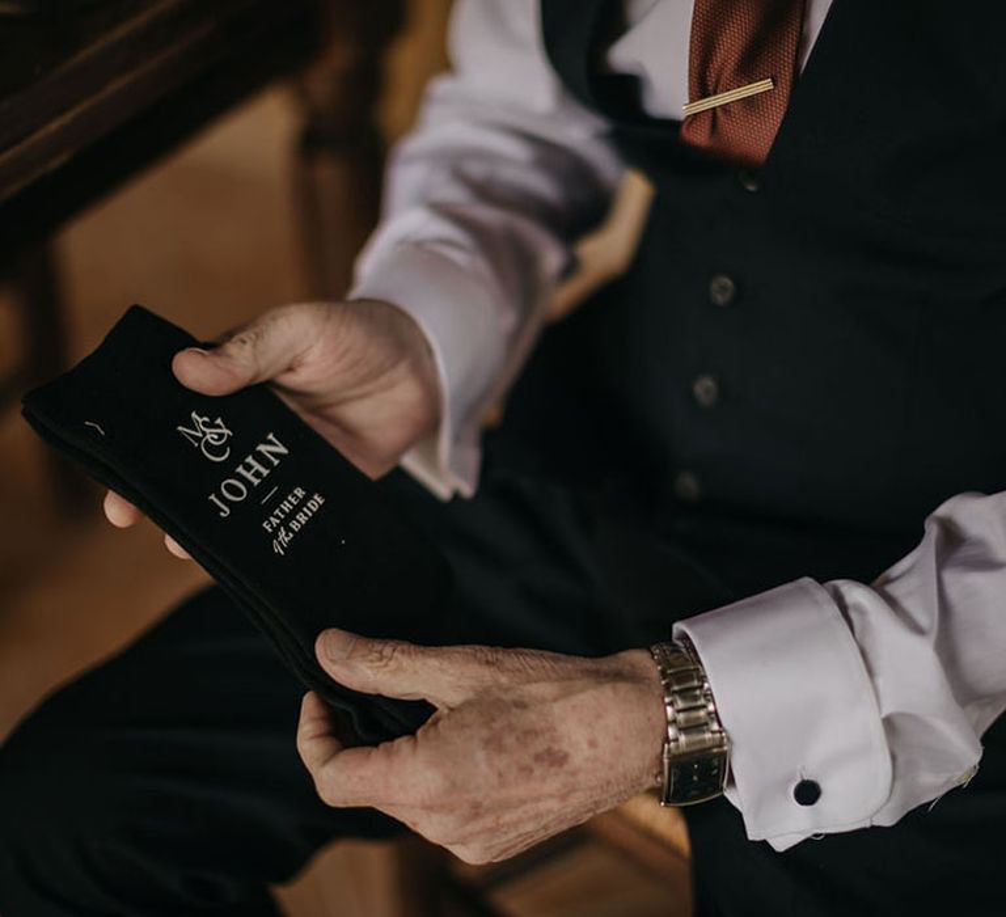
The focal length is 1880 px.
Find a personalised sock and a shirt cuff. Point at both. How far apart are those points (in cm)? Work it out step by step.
Personalised sock: pixel (252, 506), depth ≈ 80.2 cm
Shirt cuff: pixel (795, 713), depth ≈ 79.3 cm
Difference in the image plane ≈ 24.6 cm
Depth difference = 80.2 - 79.3 = 0.9 cm
Straight-line distance = sqrt(difference in the image plane^2 + depth difference^2) = sqrt(24.6^2 + 0.9^2) = 24.6 cm
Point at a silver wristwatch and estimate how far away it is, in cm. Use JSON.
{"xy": [689, 729], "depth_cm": 79.1}
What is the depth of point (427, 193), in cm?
104.4
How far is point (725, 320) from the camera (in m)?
0.933
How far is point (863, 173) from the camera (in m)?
0.832
